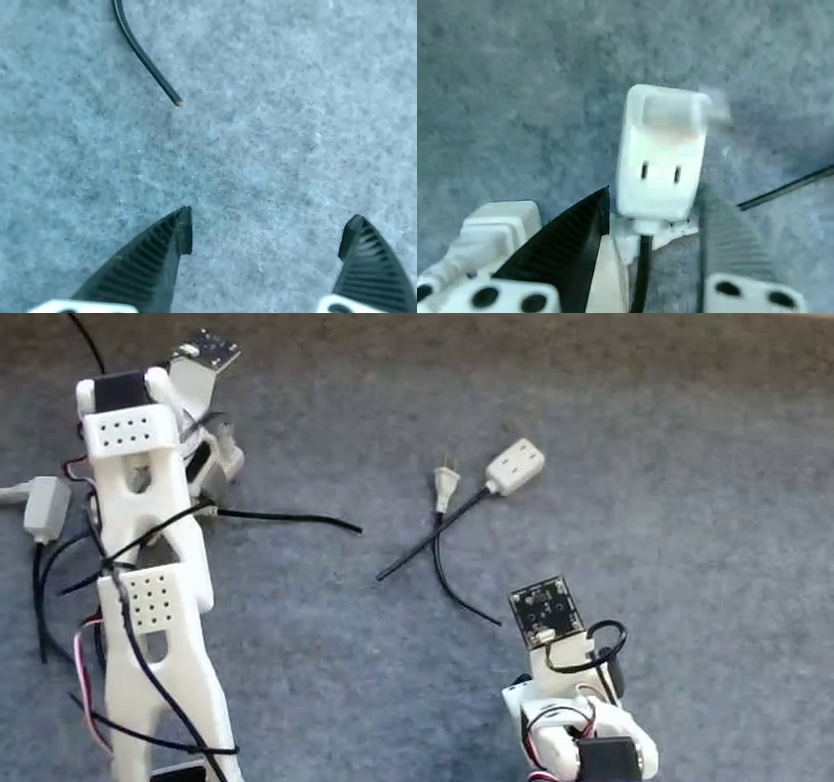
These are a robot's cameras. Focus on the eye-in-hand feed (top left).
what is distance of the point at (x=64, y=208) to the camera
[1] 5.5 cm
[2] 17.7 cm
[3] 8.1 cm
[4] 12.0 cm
[4]
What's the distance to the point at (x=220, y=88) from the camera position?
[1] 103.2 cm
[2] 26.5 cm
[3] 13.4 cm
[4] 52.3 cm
[3]
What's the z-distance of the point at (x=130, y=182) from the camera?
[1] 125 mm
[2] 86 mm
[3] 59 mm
[1]
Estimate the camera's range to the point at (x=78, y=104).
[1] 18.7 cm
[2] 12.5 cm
[2]
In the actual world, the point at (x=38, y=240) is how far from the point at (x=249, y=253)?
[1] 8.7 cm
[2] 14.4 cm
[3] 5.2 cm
[1]
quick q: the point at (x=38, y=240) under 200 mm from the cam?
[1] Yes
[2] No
[1]
